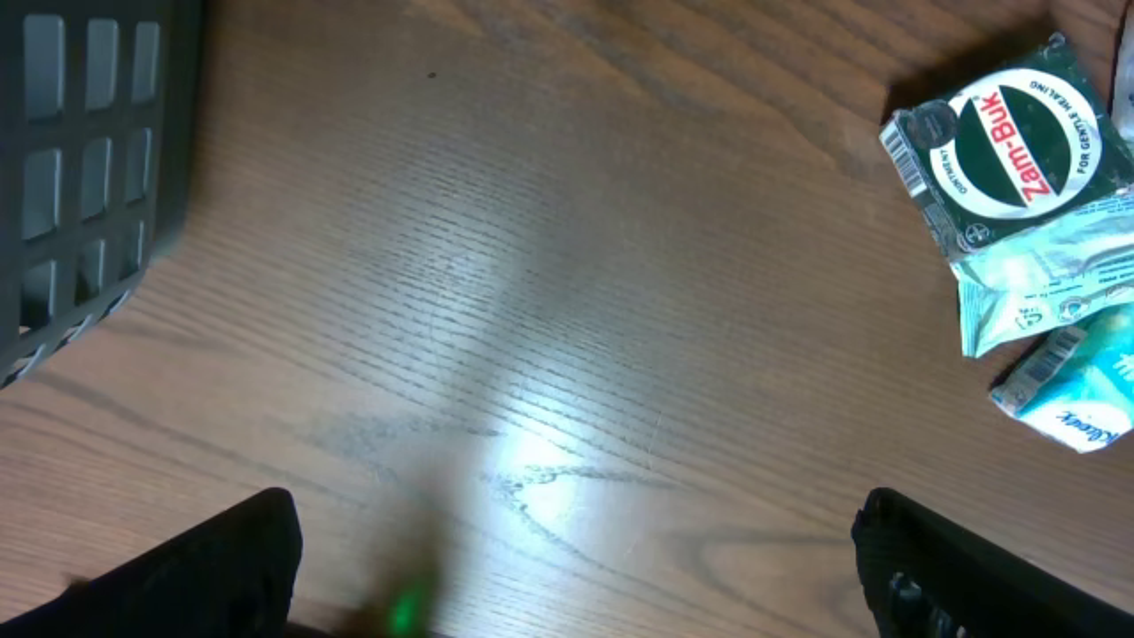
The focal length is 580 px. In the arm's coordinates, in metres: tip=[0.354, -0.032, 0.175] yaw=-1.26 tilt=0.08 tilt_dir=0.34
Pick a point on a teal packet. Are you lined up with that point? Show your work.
Teal packet: at (1065, 392)
Where the gripper would land: (570, 248)
Gap right in the image ≈ 0.226 m
Gap up in the image ≈ -0.056 m
Image right, in the arm's axes = (cos(yaw), sin(yaw)) = (cos(-1.26), sin(-1.26)) = (0.306, -0.952)
Image up, in the arm's axes = (-sin(yaw), cos(yaw)) = (0.952, 0.306)
Move = gap right · image right + gap up · image up = 0.226 · (0.306, -0.952) + (-0.056) · (0.952, 0.306) = (0.016, -0.232) m
Goal = tip + move = (0.354, -0.032) + (0.016, -0.232) = (0.370, -0.264) m
Distance to move = √(0.016² + (-0.232)²) = 0.233 m
Lined up (within 0.02 m)? 0.233 ≥ 0.02, so no
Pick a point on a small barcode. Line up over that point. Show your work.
Small barcode: at (904, 158)
Where the gripper would land: (570, 248)
Gap right in the image ≈ 0.134 m
Gap up in the image ≈ 0.044 m
Image right, in the arm's axes = (cos(yaw), sin(yaw)) = (cos(-1.26), sin(-1.26)) = (0.306, -0.952)
Image up, in the arm's axes = (-sin(yaw), cos(yaw)) = (0.952, 0.306)
Move = gap right · image right + gap up · image up = 0.134 · (0.306, -0.952) + 0.044 · (0.952, 0.306) = (0.083, -0.114) m
Goal = tip + move = (0.354, -0.032) + (0.083, -0.114) = (0.437, -0.146) m
Distance to move = √(0.083² + (-0.114)²) = 0.141 m
Lined up before the move (within 0.02 m)? 0.141 ≥ 0.02, so no
